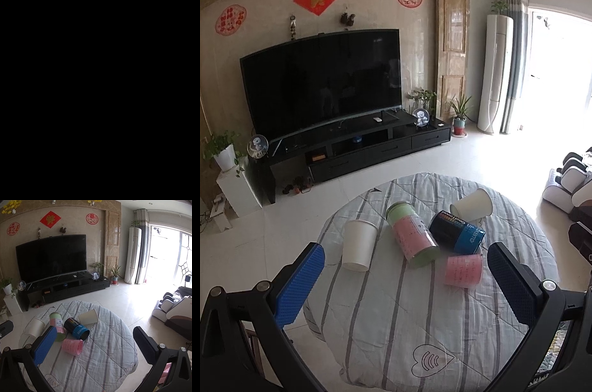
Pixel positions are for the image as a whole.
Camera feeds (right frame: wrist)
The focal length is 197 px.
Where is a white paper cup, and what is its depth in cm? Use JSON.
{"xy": [358, 245], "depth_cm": 35.0}
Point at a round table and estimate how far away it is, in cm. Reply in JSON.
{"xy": [441, 338], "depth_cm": 25.7}
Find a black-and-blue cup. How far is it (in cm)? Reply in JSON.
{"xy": [457, 234], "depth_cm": 37.1}
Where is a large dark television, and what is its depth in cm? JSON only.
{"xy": [323, 85], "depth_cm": 142.2}
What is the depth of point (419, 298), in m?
0.320
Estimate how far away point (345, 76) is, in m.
1.473
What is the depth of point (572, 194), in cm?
121.6
